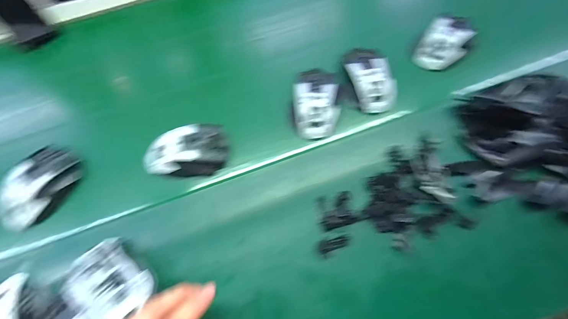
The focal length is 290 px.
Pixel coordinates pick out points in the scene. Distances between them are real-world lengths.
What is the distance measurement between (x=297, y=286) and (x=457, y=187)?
248 mm

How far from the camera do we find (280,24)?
80.7cm

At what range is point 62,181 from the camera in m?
0.41

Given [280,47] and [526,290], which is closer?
[526,290]

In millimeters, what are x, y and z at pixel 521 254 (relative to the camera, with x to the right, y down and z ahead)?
(304, 121, 370)

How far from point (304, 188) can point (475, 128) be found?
0.853ft

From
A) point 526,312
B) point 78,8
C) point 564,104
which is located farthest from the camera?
point 78,8

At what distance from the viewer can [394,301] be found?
1.163 feet

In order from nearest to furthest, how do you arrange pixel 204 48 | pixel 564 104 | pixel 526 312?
1. pixel 526 312
2. pixel 564 104
3. pixel 204 48

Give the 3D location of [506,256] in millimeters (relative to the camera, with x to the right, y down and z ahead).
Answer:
(286, 124, 371)

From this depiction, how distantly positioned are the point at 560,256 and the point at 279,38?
2.463ft

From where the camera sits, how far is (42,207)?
1.290ft

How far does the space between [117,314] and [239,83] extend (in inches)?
27.65

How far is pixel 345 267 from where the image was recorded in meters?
0.36

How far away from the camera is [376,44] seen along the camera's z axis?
113.7 centimetres

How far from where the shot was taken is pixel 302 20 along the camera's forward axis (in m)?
0.88

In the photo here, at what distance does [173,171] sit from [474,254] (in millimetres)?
415

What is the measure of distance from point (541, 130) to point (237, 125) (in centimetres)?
73.1

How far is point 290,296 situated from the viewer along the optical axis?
36.2 cm

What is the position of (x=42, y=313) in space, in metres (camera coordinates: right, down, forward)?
(-0.284, 0.181, 0.339)

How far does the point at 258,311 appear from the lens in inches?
14.01

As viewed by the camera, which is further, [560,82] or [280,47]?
[280,47]
